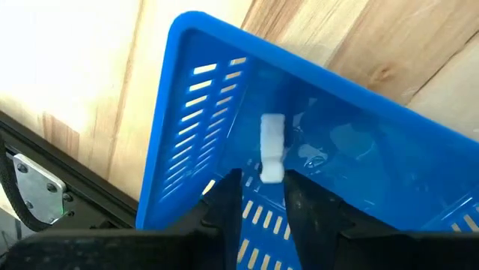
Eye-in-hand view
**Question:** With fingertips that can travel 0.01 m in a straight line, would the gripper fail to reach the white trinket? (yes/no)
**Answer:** yes

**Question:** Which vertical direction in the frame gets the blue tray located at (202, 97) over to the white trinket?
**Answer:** down

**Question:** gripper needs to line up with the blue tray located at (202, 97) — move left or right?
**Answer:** left

